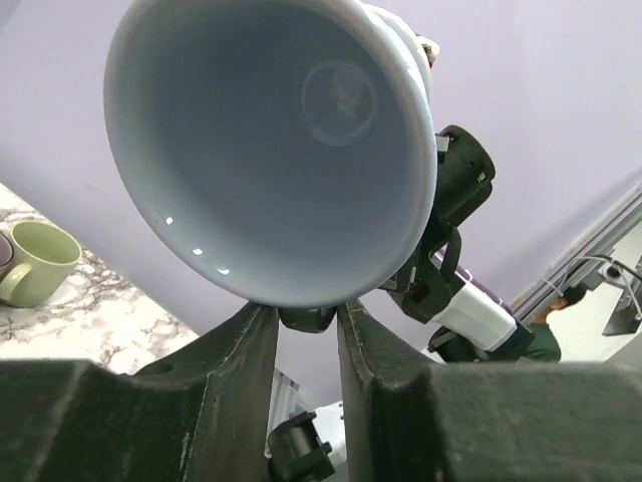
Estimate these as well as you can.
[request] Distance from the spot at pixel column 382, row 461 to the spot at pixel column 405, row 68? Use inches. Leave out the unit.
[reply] 2.8
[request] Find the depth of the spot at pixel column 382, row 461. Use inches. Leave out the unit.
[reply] 2.2
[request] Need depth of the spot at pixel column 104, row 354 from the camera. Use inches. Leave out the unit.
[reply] 22.0
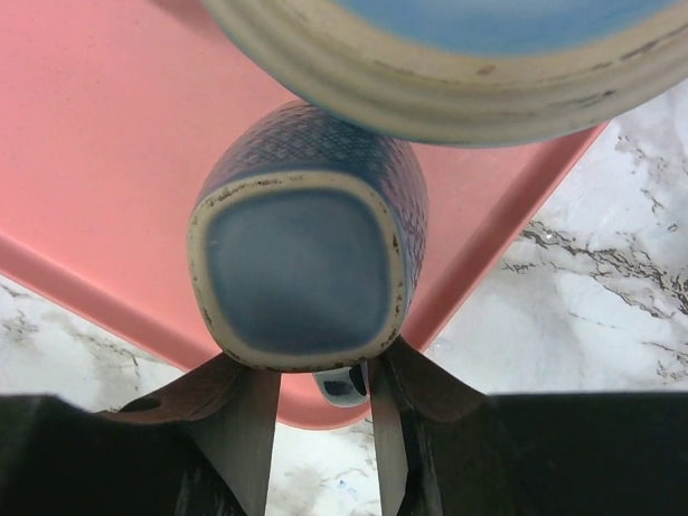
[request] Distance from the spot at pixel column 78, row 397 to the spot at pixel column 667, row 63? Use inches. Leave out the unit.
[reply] 9.7
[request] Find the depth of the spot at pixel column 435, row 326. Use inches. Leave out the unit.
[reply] 6.9
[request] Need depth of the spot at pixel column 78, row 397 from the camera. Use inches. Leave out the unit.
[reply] 8.2
